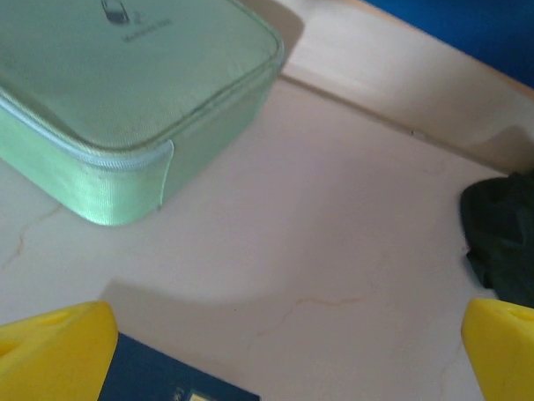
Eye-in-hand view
> How far left/right must the TCP travel to sit in line with the mint-green box near (131, 75)? Use millimeters.
Close to 113mm left.
> If the end effector travels 430mm straight along where it's pointed, does it stop short of the mint-green box near (131, 75)?
No
> The mint-green box near (131, 75): does the gripper go up or down in its camera picture to point straight at it?
The answer is up.
